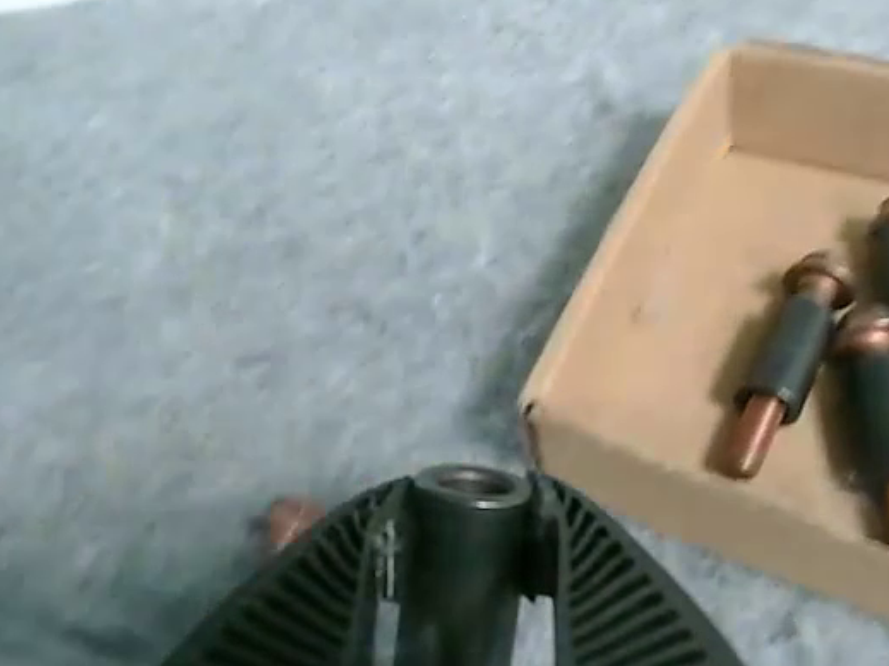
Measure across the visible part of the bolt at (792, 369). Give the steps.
True size ≈ 1.5 cm
Opposite edges: (758, 354), (812, 379)
Apparent size = √((812 − 758)² + (379 − 354)²) = 60 px
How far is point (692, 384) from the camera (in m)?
0.22
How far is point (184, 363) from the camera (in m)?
0.25
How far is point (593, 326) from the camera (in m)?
0.20
